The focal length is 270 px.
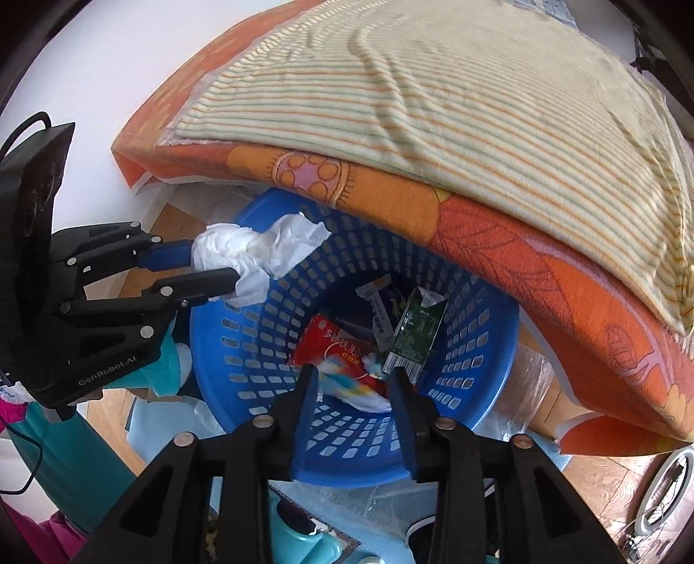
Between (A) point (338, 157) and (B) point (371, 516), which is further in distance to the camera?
(B) point (371, 516)

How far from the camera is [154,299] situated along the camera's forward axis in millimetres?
107

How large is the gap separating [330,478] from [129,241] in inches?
7.70

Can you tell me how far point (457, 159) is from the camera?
0.117 m

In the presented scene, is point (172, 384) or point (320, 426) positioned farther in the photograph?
point (172, 384)

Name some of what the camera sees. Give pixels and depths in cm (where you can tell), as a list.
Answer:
- blurred white wrapper (351, 390): 33.8 cm
- red packet (325, 342): 33.8 cm
- blue perforated basket (243, 347): 25.1 cm
- orange cover (541, 277): 10.1 cm
- white wall (108, 73)
- tissue (260, 251): 14.8 cm

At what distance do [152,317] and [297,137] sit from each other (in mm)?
138

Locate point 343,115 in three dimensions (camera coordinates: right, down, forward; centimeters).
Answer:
(-0.4, -12.2, 14.3)

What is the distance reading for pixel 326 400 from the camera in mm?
336

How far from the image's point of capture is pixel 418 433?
0.071 metres

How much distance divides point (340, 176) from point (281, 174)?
1.58 inches

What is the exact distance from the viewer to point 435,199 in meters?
0.121

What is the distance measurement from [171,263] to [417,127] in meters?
0.172

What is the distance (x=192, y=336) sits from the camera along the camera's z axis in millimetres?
193

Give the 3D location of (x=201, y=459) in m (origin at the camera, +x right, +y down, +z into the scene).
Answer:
(-0.043, 0.045, 0.058)

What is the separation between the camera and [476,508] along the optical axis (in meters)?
0.040

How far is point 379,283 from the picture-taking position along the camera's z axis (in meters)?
0.369
